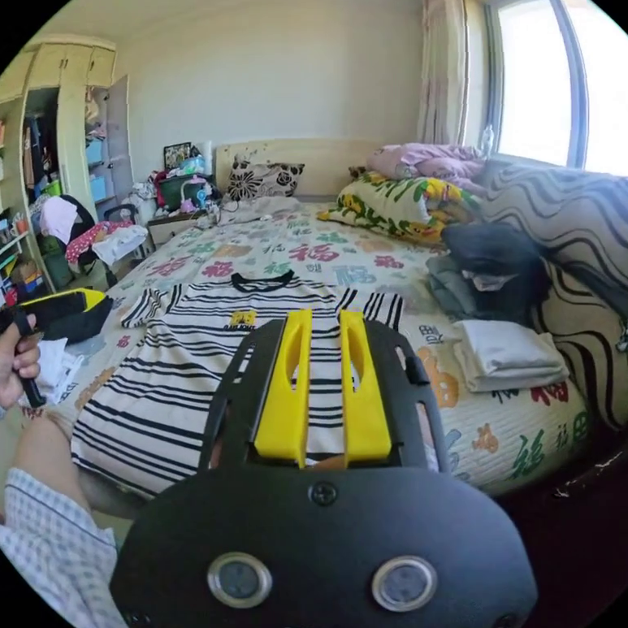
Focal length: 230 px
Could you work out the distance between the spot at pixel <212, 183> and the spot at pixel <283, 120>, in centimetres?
~86.6 centimetres
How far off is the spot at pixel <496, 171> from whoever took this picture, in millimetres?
Maybe 784 millimetres.
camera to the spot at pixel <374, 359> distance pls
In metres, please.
It's 0.087 metres away.
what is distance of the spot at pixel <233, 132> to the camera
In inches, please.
About 67.6 inches from the camera.
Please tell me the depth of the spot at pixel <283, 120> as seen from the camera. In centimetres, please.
About 167.9 centimetres from the camera.
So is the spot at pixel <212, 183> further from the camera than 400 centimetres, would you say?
No
